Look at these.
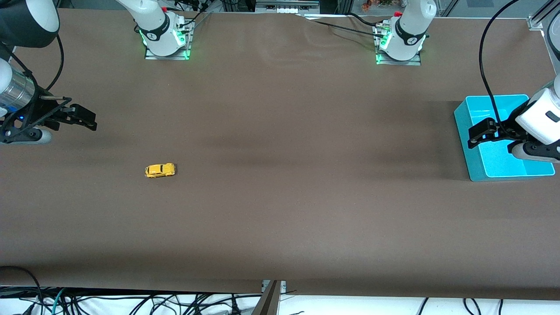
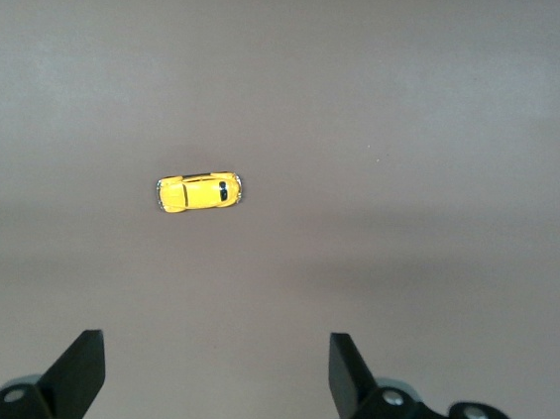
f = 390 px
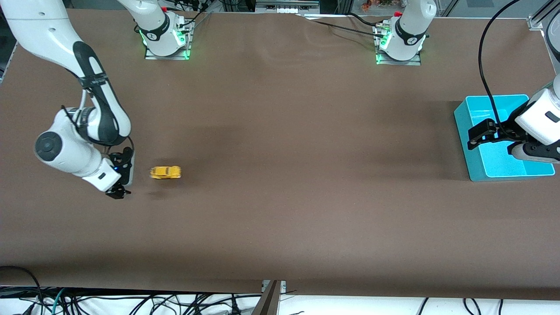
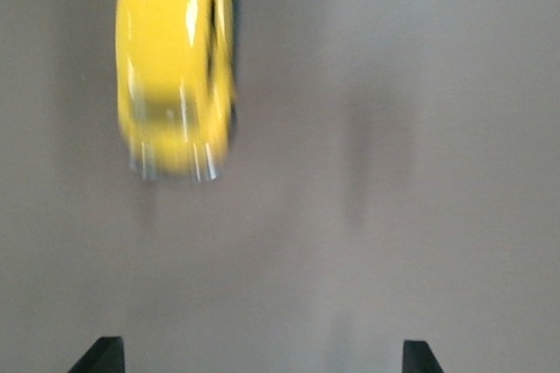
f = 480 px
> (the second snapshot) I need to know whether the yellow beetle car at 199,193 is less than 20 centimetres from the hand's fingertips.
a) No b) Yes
a) No
